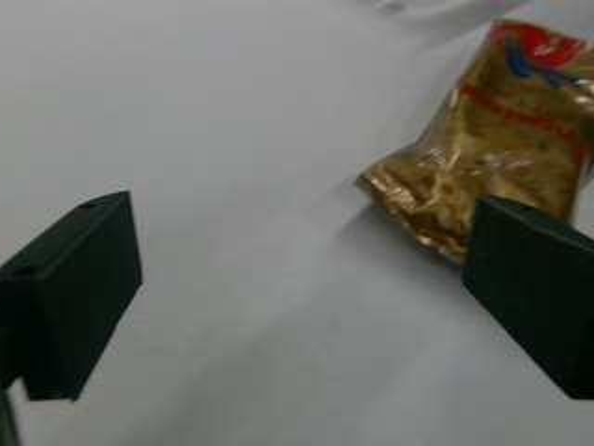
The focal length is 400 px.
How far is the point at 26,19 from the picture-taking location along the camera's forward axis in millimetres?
276

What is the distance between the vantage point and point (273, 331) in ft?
0.506

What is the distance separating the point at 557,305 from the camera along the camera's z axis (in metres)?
0.076

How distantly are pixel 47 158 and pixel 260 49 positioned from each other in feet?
0.513

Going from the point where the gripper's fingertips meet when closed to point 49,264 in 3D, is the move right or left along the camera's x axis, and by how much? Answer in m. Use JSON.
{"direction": "left", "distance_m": 0.047}

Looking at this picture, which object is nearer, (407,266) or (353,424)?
(353,424)

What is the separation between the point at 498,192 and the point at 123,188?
0.551 ft

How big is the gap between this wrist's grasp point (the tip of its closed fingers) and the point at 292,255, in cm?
6.6

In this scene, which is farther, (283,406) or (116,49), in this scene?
(116,49)

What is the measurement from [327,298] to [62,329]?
11.2 cm

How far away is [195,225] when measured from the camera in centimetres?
18.1

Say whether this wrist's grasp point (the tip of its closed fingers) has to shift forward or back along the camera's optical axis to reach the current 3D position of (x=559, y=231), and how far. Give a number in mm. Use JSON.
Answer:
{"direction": "back", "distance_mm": 33}

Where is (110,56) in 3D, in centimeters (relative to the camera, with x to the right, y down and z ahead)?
(-12.2, -10.9, 25.6)

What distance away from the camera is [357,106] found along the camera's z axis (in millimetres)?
246

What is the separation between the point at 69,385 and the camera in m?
0.070

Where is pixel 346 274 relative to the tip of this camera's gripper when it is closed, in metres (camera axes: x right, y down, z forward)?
(0.017, 0.020, 0.062)

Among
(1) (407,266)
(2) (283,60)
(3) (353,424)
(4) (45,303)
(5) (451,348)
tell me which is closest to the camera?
(4) (45,303)

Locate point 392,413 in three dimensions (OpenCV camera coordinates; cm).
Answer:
(3.3, 6.6, 14.1)

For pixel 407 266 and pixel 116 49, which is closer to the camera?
pixel 407 266

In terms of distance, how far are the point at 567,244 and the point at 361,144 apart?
6.27 inches

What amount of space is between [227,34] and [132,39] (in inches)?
2.59

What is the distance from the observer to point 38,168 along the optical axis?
0.630 ft

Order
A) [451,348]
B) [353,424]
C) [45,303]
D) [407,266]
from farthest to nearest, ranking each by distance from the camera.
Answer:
[407,266] > [451,348] > [353,424] > [45,303]

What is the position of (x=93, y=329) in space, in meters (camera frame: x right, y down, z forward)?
(-0.041, 0.022, 0.079)

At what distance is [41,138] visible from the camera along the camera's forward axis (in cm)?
20.5

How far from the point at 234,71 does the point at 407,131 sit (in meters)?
0.115

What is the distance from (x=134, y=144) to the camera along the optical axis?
0.209 metres
